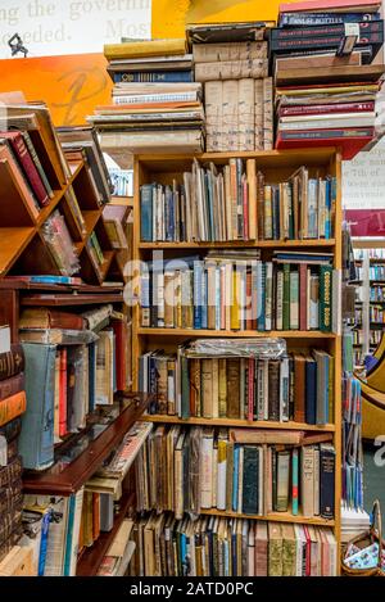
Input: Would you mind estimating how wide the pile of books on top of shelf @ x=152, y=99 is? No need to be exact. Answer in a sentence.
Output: In reality, the pile of books on top of shelf @ x=152, y=99 is 0.3 meters wide.
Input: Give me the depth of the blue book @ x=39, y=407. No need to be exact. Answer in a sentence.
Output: The depth of the blue book @ x=39, y=407 is 0.9 meters.
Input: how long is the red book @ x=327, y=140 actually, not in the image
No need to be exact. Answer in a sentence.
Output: The object referred to as the red book @ x=327, y=140 is roughly 0.3 meters long.
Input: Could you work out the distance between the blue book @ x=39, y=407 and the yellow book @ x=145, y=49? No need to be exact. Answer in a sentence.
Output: Measured point to point, the blue book @ x=39, y=407 and the yellow book @ x=145, y=49 are 1.2 meters apart.
